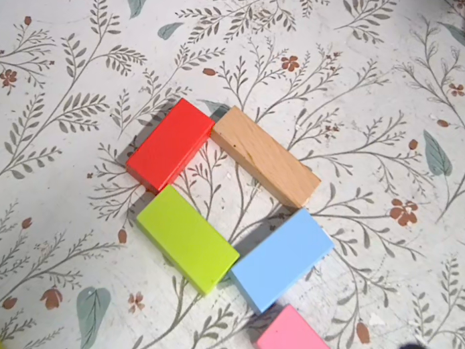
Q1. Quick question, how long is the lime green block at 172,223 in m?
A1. 0.06

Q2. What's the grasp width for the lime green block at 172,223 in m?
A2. 0.03

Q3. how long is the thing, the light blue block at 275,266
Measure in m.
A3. 0.06

